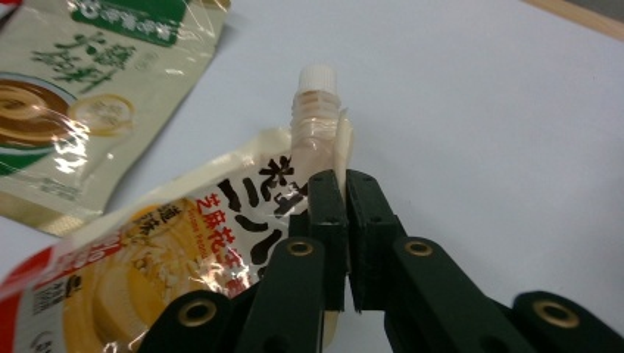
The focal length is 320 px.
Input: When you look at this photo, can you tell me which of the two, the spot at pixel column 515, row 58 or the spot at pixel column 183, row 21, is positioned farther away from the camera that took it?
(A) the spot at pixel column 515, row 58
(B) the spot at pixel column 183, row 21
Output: (A)
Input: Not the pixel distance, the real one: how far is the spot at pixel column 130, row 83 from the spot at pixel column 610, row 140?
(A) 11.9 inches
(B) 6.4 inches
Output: (A)
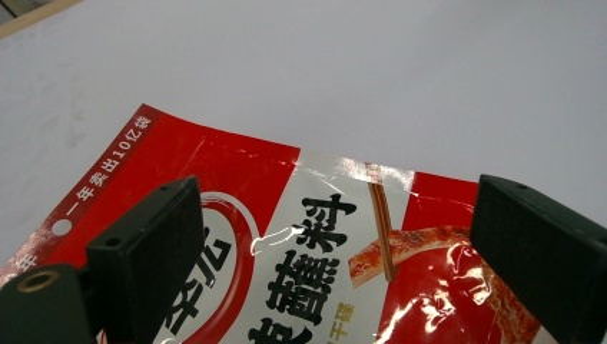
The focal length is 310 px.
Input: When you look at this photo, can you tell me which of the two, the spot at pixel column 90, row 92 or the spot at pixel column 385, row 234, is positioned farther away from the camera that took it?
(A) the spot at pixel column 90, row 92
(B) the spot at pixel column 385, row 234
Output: (A)
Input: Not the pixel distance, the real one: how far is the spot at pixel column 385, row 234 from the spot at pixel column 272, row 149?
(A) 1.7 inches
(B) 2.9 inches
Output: (B)
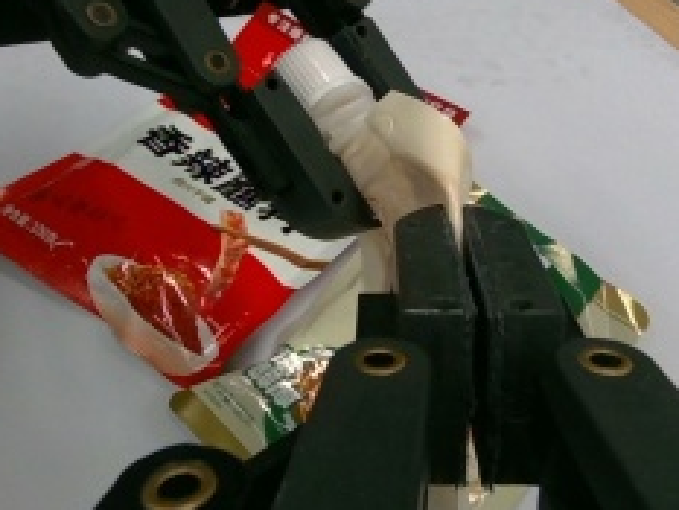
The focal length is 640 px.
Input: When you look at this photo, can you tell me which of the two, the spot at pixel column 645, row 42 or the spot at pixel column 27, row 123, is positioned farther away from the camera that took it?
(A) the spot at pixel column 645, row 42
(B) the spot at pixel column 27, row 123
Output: (A)
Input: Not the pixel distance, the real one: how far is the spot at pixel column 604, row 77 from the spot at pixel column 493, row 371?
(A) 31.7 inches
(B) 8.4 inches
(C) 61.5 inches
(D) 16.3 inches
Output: (D)
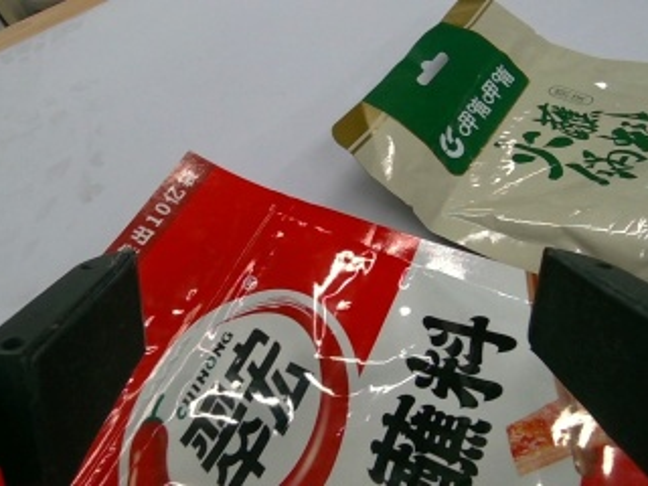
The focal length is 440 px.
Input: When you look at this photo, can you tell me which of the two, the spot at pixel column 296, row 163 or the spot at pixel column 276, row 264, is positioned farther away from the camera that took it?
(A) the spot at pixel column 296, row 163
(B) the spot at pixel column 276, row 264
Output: (A)
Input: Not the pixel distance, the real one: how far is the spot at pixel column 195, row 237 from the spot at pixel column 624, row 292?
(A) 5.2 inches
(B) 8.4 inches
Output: (A)
